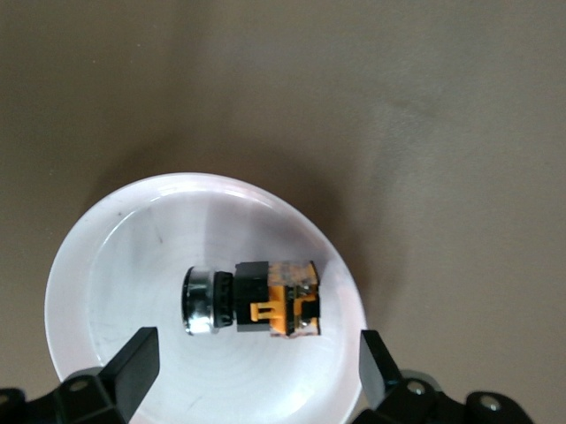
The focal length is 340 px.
The camera is separated from the spot at pixel (202,263) by 20.0 cm.
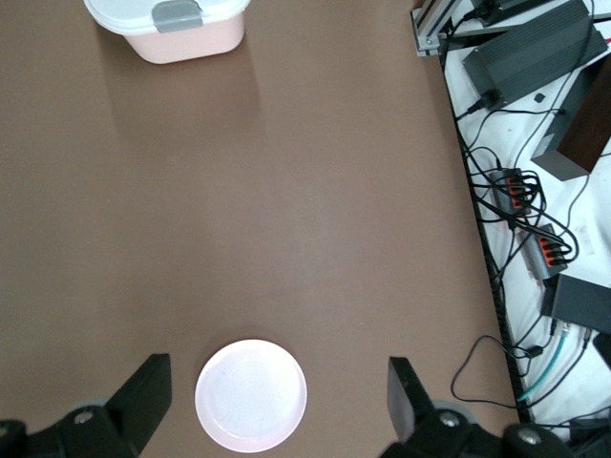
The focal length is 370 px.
The camera is separated from the pink plate near (251,395) by 63.0 cm.
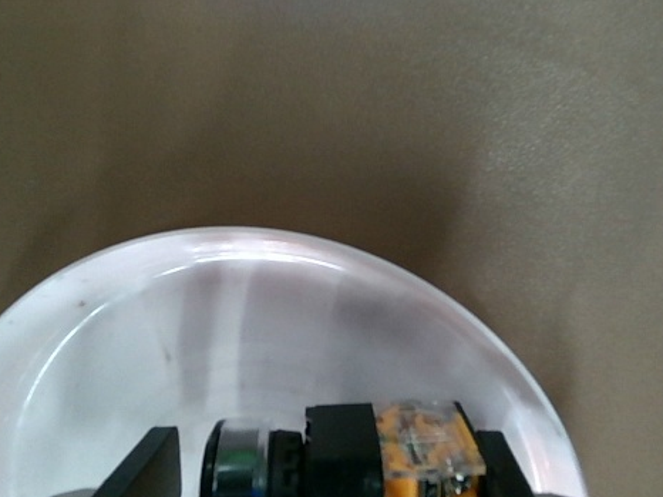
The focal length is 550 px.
The camera is separated from the orange switch near (389,479) by 12.5 cm.
